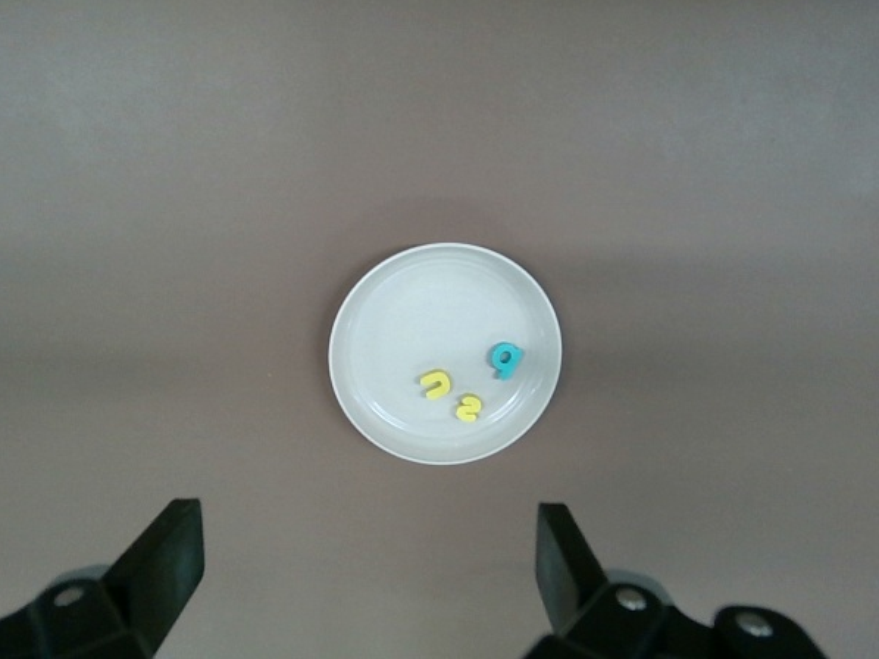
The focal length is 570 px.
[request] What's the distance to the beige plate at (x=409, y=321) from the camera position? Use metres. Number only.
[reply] 0.494
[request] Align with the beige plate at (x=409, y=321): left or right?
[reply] right
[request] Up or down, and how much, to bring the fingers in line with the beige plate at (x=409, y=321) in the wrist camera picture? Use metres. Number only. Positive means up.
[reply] 0.010
